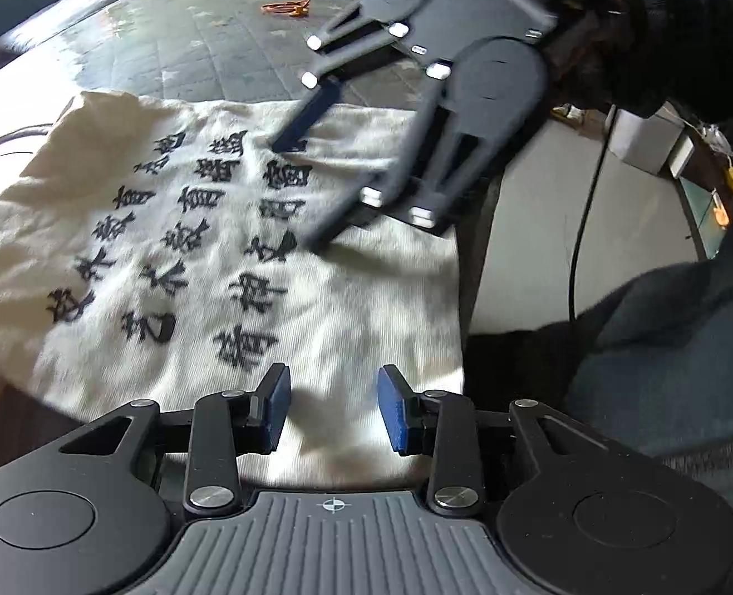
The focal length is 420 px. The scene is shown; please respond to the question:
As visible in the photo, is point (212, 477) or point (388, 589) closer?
point (388, 589)

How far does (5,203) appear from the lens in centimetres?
16.7

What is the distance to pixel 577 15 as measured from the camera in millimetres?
121

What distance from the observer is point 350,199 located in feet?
0.601

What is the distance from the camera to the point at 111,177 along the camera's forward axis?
21.7 cm

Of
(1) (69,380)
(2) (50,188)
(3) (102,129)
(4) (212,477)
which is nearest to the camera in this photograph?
(4) (212,477)

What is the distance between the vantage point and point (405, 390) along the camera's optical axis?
0.389 feet

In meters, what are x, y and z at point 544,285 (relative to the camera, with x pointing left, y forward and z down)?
(-0.496, 1.093, -0.030)

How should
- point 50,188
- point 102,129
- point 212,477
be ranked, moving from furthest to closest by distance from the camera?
point 102,129
point 50,188
point 212,477

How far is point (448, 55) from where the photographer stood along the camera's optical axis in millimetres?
152

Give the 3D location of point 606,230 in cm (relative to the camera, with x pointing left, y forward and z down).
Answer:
(-82.8, 125.2, -22.0)

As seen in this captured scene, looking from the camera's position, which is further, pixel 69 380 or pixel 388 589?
pixel 69 380

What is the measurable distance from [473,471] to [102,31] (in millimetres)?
669

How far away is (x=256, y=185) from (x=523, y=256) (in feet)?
3.466

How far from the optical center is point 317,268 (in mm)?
191

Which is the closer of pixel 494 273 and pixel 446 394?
pixel 446 394

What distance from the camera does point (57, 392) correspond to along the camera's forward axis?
135 millimetres

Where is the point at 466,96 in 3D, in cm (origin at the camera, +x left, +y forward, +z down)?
(-4.1, 14.7, -7.8)

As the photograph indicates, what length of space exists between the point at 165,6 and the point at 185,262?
55.5 cm

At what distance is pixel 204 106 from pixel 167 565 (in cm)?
29.7

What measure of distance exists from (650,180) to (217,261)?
6.288ft

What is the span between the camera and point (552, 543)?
5.1cm

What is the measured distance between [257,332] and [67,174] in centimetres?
16.7
